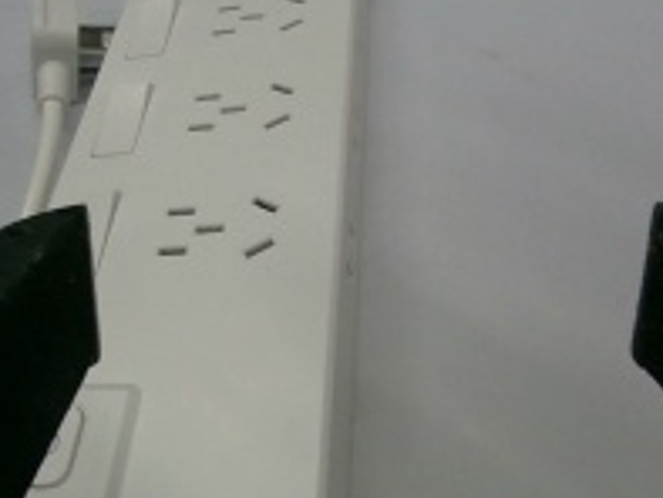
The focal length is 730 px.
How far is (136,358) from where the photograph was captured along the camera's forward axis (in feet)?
0.56

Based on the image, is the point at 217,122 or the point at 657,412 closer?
the point at 657,412

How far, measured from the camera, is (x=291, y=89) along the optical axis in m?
0.21

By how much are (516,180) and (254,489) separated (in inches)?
4.51

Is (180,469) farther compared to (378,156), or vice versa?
(378,156)

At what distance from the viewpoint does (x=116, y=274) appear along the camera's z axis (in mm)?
185

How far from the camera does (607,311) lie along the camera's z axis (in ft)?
0.60

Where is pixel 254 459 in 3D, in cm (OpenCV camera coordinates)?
(-1.6, 4.2, 15.1)

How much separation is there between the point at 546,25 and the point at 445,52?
1.40 inches

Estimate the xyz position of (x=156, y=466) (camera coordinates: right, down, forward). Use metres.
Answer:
(-0.036, 0.045, 0.154)

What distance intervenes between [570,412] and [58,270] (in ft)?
0.41

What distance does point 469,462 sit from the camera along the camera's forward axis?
0.549 ft

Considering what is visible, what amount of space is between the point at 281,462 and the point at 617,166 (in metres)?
0.12

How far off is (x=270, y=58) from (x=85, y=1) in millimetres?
132

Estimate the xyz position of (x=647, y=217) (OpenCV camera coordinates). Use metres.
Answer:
(0.083, -0.009, 0.196)

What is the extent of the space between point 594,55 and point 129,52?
0.15m

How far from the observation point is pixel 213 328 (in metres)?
0.17

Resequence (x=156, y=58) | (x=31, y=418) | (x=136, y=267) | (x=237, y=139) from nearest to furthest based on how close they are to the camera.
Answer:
(x=31, y=418) < (x=136, y=267) < (x=237, y=139) < (x=156, y=58)

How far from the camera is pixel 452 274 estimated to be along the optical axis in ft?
0.64

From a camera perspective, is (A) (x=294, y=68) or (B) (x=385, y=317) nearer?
(B) (x=385, y=317)

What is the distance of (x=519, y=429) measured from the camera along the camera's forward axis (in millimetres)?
170

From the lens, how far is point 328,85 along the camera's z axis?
0.21 metres

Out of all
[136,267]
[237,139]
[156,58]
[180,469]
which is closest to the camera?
[180,469]
